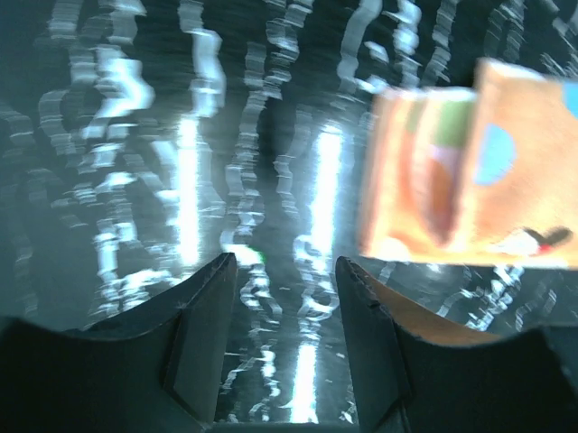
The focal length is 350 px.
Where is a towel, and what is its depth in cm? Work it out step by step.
Pixel: (472, 170)
Edges: (467, 263), (474, 84)
Span in the image = sqrt((474 - 467)**2 + (263 - 84)**2) = 179 px
Actual span ~ 12.9 cm
Distance from the camera = focal length * actual span / span in the image = 350 * 12.9 / 179 = 25.2 cm
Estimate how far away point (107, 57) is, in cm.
21.5
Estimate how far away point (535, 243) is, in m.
0.251
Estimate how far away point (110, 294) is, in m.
0.272
